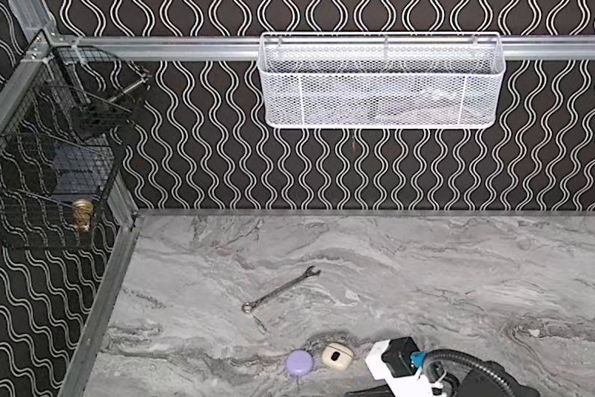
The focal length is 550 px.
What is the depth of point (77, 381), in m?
1.023
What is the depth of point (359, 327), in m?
1.053
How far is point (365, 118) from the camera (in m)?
0.921
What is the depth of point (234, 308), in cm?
107.3
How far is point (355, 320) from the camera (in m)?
1.059
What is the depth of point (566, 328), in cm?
104.7
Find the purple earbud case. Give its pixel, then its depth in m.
(299, 361), 0.980 m
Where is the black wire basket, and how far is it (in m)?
(55, 169), 0.927 m
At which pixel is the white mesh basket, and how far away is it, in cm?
(394, 81), 103.6 cm
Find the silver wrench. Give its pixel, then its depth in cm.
(246, 307), 106.9 cm
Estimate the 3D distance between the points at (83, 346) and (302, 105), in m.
0.636
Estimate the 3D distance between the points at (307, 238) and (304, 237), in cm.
0.7
